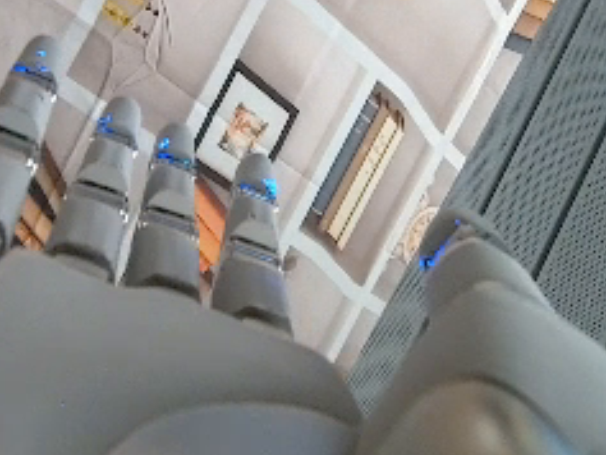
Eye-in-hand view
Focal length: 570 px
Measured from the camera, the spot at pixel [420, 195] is 75 cm away.
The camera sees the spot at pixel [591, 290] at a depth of 136 cm.
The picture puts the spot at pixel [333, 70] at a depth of 63 cm.
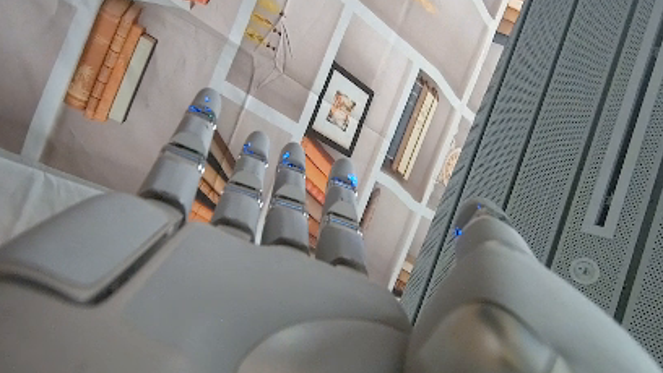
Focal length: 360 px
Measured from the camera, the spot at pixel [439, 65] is 67 cm away.
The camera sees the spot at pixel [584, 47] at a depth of 139 cm.
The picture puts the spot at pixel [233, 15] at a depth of 46 cm.
